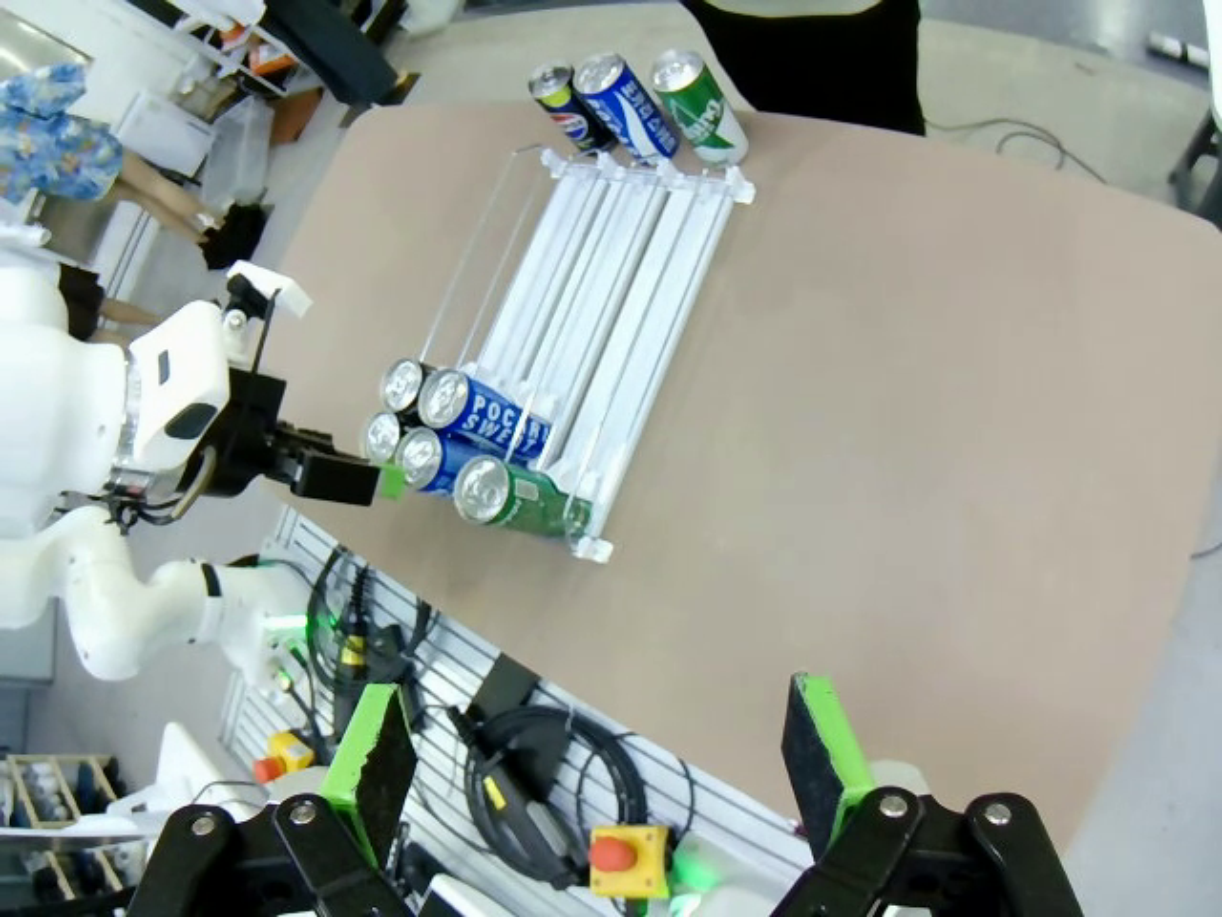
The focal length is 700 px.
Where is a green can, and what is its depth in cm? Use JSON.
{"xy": [493, 491], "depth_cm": 51.4}
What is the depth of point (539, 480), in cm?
54.9
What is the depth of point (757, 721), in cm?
53.1
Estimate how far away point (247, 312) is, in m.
0.38
